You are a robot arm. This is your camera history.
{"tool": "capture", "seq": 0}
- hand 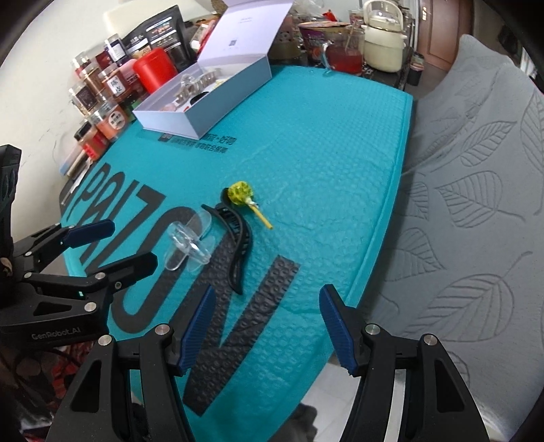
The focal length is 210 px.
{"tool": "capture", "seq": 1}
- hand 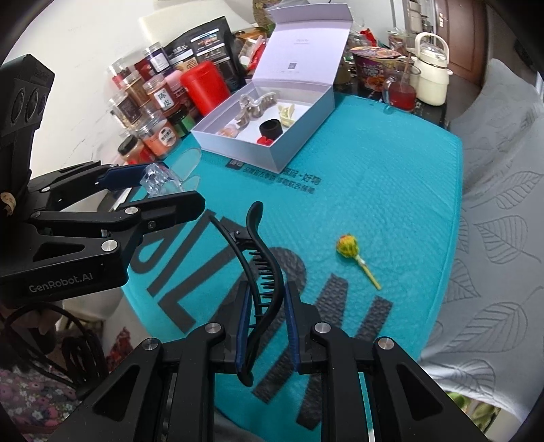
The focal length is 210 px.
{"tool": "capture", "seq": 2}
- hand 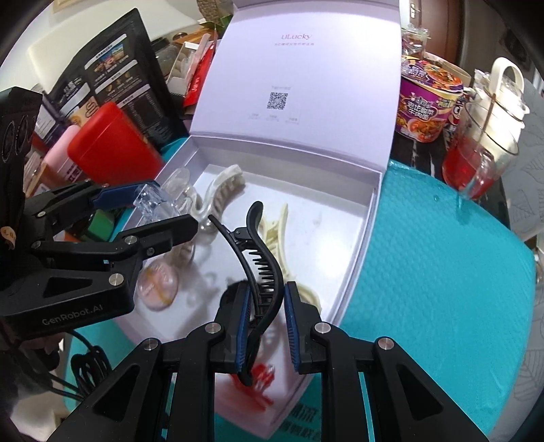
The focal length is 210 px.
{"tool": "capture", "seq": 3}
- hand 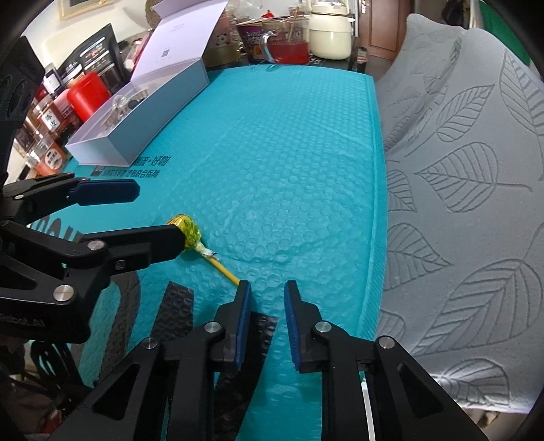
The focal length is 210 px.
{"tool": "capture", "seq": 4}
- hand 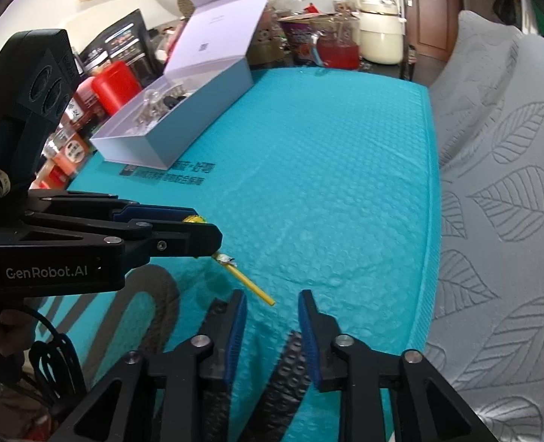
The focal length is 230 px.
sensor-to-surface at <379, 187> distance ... 177mm
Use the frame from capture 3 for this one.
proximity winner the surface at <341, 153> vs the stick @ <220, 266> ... the stick @ <220, 266>
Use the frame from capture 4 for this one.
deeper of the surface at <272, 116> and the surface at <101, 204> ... the surface at <272, 116>
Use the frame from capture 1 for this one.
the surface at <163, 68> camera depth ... 402mm
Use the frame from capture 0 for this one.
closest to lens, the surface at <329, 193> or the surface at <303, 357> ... the surface at <303, 357>
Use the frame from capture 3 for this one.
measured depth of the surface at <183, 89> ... 262mm
